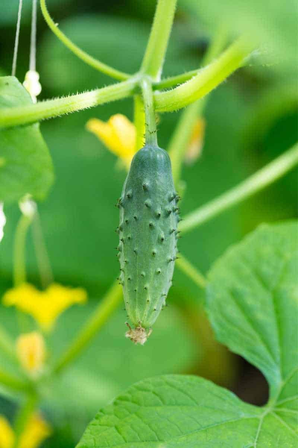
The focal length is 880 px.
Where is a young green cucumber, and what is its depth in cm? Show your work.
Pixel: (147, 238)
Endpoints: (142, 343), (152, 145)
Size in the image = sqrt((152 - 142)^2 + (343 - 145)^2) = 198 px
True size: about 7.4 cm
Distance from the camera = focal length * true size / size in the image = 880 * 7.4 / 198 = 32.9 cm
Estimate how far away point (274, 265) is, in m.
0.438
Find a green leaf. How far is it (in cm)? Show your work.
Pixel: (259, 301)
Endpoints: (256, 230), (271, 395)
Size in the image = sqrt((271 - 256)^2 + (395 - 230)^2) = 166 px
True size: about 8.1 cm
Distance from the camera = focal length * true size / size in the image = 880 * 8.1 / 166 = 42.9 cm
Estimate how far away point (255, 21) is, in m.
0.247
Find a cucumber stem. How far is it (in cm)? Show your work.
Pixel: (149, 113)
Endpoints: (145, 78), (152, 144)
Size in the image = sqrt((152 - 145)^2 + (144 - 78)^2) = 66 px
True size: about 2.6 cm
Distance from the camera = focal length * true size / size in the image = 880 * 2.6 / 66 = 34.7 cm
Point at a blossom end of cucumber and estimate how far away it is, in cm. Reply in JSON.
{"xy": [138, 334], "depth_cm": 33.2}
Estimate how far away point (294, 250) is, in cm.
44.2
